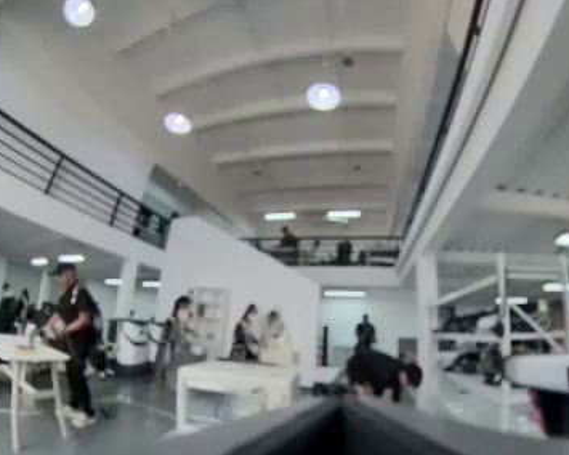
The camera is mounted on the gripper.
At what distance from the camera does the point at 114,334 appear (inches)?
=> 153.4 inches
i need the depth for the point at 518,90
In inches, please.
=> 33.4 inches
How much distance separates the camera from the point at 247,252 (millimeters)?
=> 5186 millimeters
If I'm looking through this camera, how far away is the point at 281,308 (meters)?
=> 4.466 meters
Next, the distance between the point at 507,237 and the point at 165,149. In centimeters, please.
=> 760.5 centimeters
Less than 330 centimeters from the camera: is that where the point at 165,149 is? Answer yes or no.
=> no
